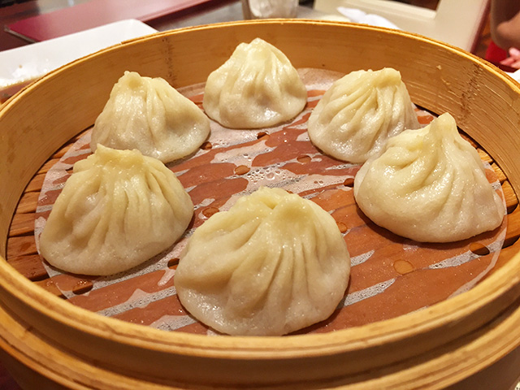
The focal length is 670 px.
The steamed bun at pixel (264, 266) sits 21.0 cm from the camera.
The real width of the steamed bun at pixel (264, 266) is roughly 5.5 cm.
